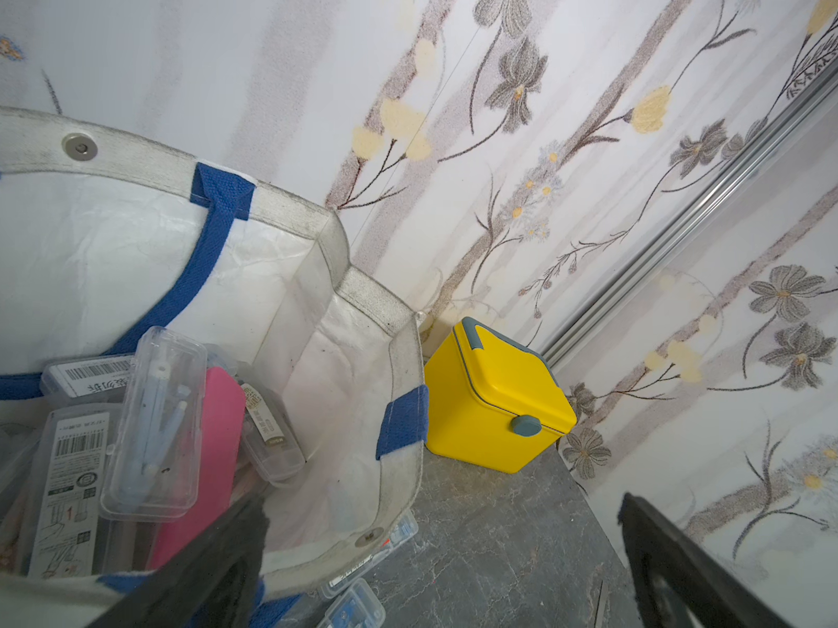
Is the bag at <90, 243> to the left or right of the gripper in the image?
Left.
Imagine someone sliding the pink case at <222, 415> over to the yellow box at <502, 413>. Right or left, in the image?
Right.
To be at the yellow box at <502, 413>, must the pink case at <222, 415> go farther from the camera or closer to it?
Farther.
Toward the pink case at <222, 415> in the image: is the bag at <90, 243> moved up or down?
Down.
